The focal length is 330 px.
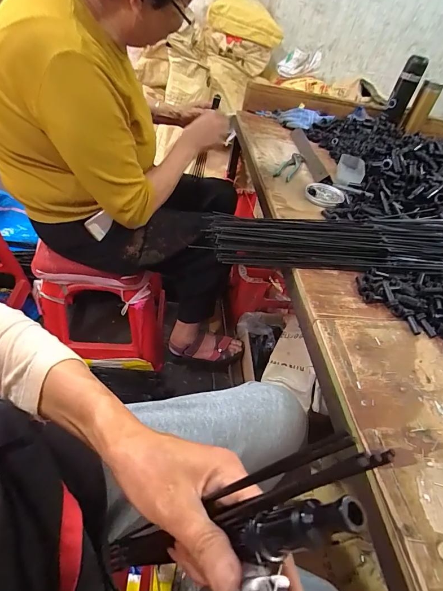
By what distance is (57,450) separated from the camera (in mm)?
379

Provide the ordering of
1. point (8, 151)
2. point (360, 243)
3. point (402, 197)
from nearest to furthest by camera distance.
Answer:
point (360, 243), point (8, 151), point (402, 197)

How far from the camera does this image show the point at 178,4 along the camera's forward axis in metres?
0.569

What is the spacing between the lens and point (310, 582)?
0.404 m

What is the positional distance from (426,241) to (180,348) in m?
0.722

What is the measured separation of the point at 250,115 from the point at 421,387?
0.955m

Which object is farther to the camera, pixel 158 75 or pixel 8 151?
pixel 158 75

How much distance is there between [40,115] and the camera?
577 mm

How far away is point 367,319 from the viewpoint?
491mm

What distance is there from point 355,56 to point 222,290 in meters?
2.026

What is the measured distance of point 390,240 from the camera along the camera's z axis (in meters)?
0.594

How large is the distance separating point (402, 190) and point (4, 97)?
0.827 m

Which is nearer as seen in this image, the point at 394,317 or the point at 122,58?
the point at 394,317

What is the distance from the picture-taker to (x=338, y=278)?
0.550m

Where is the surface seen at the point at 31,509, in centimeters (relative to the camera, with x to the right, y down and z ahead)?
(-19.5, 22.0, 33.6)

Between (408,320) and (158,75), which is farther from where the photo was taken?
(158,75)

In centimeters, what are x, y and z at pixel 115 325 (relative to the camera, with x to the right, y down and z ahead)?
(-42.6, 12.1, 132.1)

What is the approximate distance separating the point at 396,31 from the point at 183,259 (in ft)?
7.214

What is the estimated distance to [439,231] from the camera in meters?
0.624

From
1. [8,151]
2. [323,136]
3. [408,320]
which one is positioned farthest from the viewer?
[323,136]

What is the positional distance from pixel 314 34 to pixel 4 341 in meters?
2.542

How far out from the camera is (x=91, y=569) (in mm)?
325

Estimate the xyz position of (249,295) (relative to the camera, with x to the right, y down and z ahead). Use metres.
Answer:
(0.089, 0.000, 1.044)
